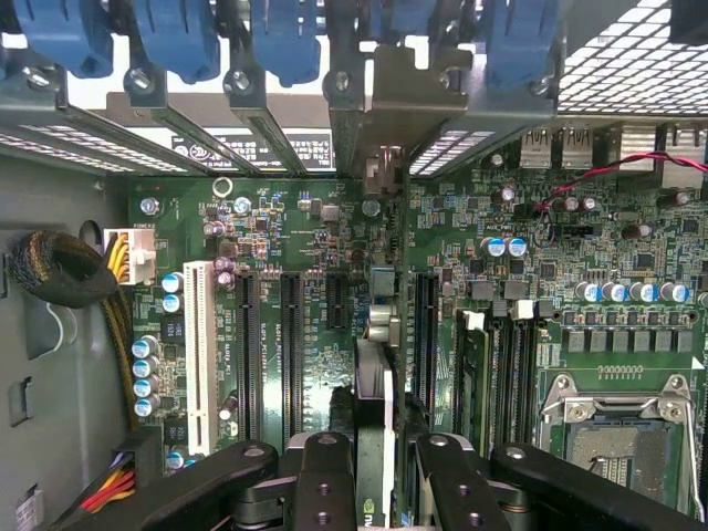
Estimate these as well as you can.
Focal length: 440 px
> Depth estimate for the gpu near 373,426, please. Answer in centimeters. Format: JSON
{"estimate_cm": 12.6}
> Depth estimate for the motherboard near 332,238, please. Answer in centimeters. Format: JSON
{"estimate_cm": 19.9}
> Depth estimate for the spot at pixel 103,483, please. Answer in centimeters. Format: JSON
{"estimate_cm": 17.0}
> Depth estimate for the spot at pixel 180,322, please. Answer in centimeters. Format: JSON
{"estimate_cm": 19.8}
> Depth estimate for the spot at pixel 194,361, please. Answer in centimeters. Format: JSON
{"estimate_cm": 19.1}
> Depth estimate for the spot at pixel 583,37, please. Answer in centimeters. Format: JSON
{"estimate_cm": 9.7}
